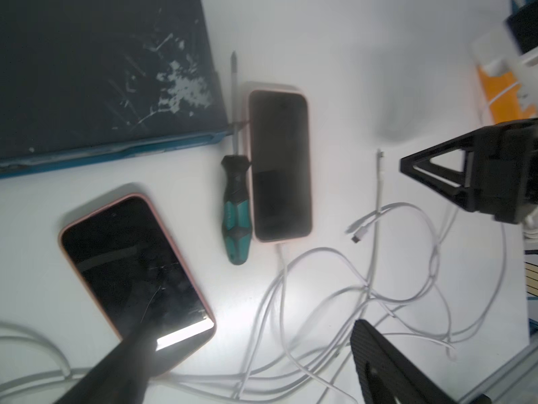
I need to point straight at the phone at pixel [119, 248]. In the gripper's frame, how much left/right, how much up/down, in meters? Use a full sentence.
Aligning the claw with the phone at pixel [119, 248] in the end effector's frame takes 0.115 meters left and 0.034 meters down.
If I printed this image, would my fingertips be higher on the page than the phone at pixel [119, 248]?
No.
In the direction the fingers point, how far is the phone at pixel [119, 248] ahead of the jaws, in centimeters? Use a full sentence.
Counting only the direction the gripper points, the phone at pixel [119, 248] is ahead of the jaw tips by 9.4 centimeters.
